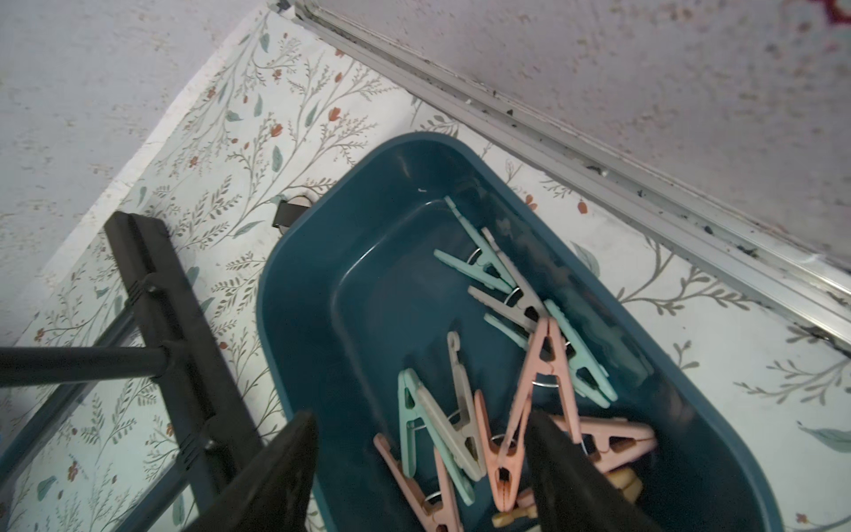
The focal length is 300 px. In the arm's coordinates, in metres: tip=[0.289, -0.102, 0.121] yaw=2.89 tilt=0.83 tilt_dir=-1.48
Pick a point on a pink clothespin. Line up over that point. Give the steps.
Pink clothespin: at (610, 457)
Where the gripper would land: (477, 397)
Error right in the image: about 0.067 m
Error up in the image: about -0.023 m
Image right, in the arm's axes = (cos(yaw), sin(yaw)) = (cos(2.89), sin(2.89)) = (-0.969, 0.249)
Image up, in the arm's axes = (-sin(yaw), cos(yaw)) = (-0.249, -0.969)
Move = error right * image right + error up * image up = 0.067 * (-0.969, 0.249) + (-0.023) * (-0.249, -0.969) = (-0.059, 0.039) m
Goal = tip + move = (0.289, -0.102) + (-0.059, 0.039) = (0.230, -0.063) m
Distance to move = sqrt((-0.059)^2 + 0.039^2) = 0.071 m
Lined up before the move (within 0.02 m)? 0.071 >= 0.02, so no
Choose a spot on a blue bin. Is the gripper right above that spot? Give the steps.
Blue bin: at (361, 303)
Where the gripper would land: (477, 397)
Error right in the image: about -0.089 m
Error up in the image: about 0.060 m
Image right, in the arm's axes = (cos(yaw), sin(yaw)) = (cos(2.89), sin(2.89)) = (-0.969, 0.249)
Image up, in the arm's axes = (-sin(yaw), cos(yaw)) = (-0.249, -0.969)
Move = error right * image right + error up * image up = -0.089 * (-0.969, 0.249) + 0.060 * (-0.249, -0.969) = (0.071, -0.080) m
Goal = tip + move = (0.289, -0.102) + (0.071, -0.080) = (0.360, -0.182) m
Distance to move = sqrt(0.071^2 + (-0.080)^2) = 0.107 m
Lined up (within 0.02 m)? 0.107 >= 0.02, so no
